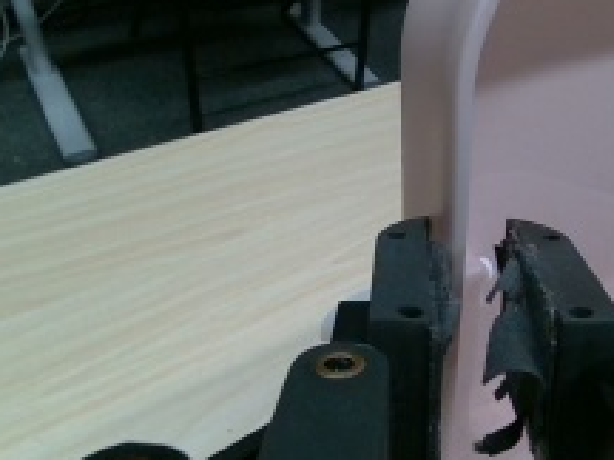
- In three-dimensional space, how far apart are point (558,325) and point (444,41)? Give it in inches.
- roughly 1.7 inches
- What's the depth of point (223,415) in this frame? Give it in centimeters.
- roughly 33.5 centimeters
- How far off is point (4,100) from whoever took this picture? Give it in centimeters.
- roughly 164.0 centimeters
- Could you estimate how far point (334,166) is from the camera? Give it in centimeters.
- roughly 48.6 centimeters
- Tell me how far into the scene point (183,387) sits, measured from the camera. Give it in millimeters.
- roughly 348 millimeters
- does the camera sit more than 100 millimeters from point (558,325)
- no
